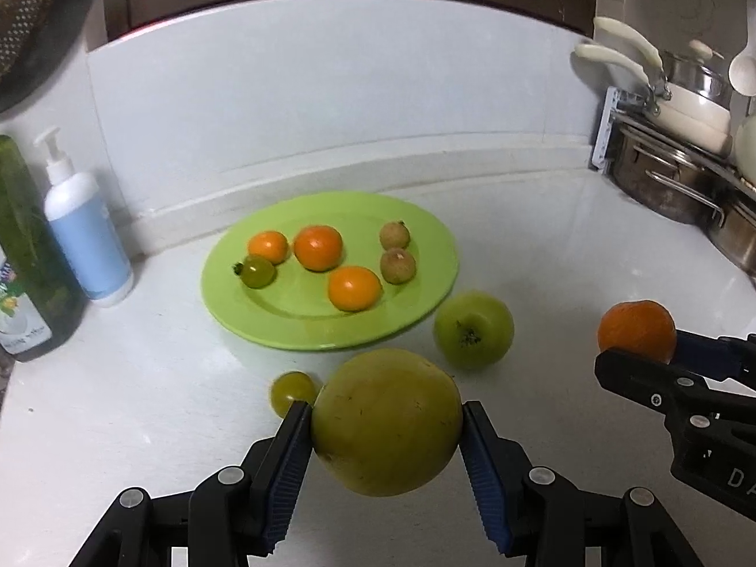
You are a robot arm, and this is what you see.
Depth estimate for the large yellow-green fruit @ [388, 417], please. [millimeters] 96
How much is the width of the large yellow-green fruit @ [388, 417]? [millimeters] 45
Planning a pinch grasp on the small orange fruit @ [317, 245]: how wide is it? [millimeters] 39
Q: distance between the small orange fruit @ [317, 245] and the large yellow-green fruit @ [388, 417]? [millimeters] 202
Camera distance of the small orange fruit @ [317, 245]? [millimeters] 271
